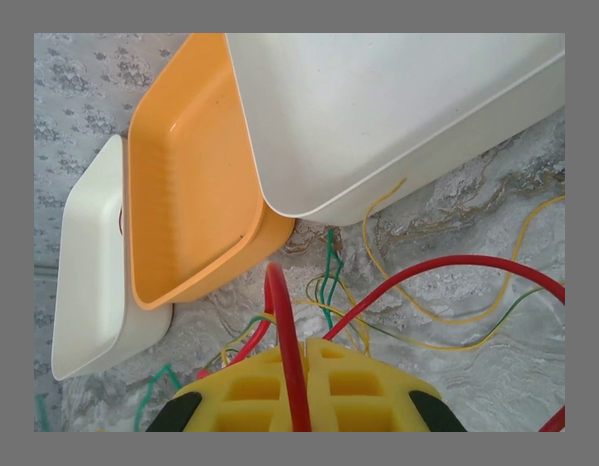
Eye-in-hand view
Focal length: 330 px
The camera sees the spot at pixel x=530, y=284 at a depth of 21.3 cm.
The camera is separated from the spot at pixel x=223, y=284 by 41.1 cm.
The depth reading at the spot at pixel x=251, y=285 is 37.8 cm.
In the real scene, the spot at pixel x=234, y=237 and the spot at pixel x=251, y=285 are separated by 6.9 cm, point to point.
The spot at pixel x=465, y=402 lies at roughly 22.3 cm from the camera.
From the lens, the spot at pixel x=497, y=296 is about 22.3 cm away.
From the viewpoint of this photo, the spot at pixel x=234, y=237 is 40.8 cm away.
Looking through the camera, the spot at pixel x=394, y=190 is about 25.4 cm away.
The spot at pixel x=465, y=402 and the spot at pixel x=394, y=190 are 15.9 cm apart.
